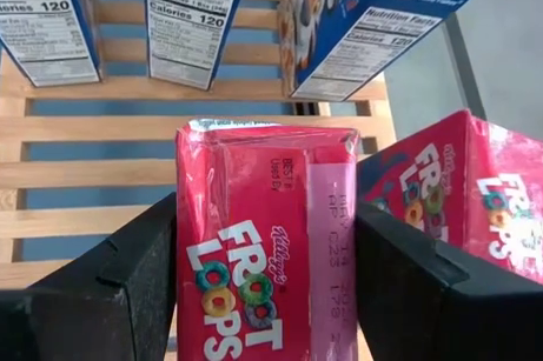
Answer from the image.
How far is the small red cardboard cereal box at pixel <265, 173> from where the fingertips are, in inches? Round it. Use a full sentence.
The straight-line distance between the gripper tips and the small red cardboard cereal box at pixel <265, 173> is 1 inch.
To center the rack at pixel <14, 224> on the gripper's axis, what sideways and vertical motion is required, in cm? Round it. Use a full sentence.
The gripper should go 13 centimeters to the left and 6 centimeters down.
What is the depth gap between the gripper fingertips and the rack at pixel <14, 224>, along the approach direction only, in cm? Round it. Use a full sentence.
Along where the gripper points, the separation between its tips and the rack at pixel <14, 224> is 9 centimeters.
